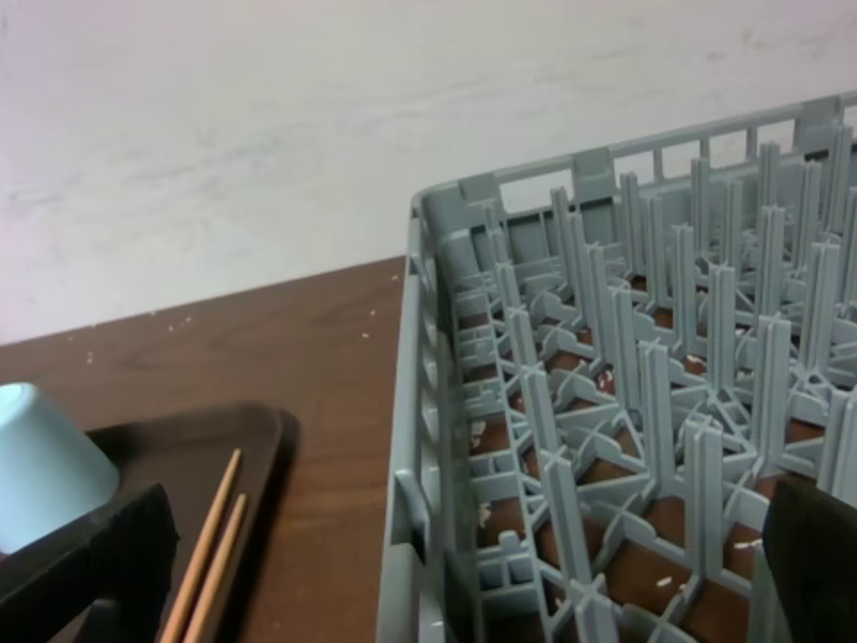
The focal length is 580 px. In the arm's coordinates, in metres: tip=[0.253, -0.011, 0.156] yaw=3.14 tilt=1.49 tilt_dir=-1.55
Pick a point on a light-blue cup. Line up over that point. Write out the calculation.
Light-blue cup: at (31, 472)
Spot straight below the gripper: below the image
Gap right in the image ≈ -0.288 m
Gap up in the image ≈ 0.179 m
Image right, in the arm's axes = (cos(yaw), sin(yaw)) = (cos(3.14), sin(3.14)) = (-1.000, 0.002)
Image up, in the arm's axes = (-sin(yaw), cos(yaw)) = (-0.002, -1.000)
Move = gap right * image right + gap up * image up = -0.288 * (-1.000, 0.002) + 0.179 * (-0.002, -1.000) = (0.288, -0.180) m
Target = tip + move = (0.253, -0.011) + (0.288, -0.180) = (0.541, -0.191) m
Length of the move = sqrt(0.288^2 + (-0.180)^2) = 0.340 m
Lined up before moving (within 0.02 m)? 0.340 >= 0.02, so no
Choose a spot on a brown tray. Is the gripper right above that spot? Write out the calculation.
Brown tray: at (174, 449)
Spot straight below the gripper: below the image
Gap right in the image ≈ -0.251 m
Gap up in the image ≈ 0.240 m
Image right, in the arm's axes = (cos(yaw), sin(yaw)) = (cos(3.14), sin(3.14)) = (-1.000, 0.002)
Image up, in the arm's axes = (-sin(yaw), cos(yaw)) = (-0.002, -1.000)
Move = gap right * image right + gap up * image up = -0.251 * (-1.000, 0.002) + 0.240 * (-0.002, -1.000) = (0.251, -0.241) m
Target = tip + move = (0.253, -0.011) + (0.251, -0.241) = (0.504, -0.252) m
Length of the move = sqrt(0.251^2 + (-0.241)^2) = 0.348 m
Lined up (within 0.02 m)? 0.348 >= 0.02, so no
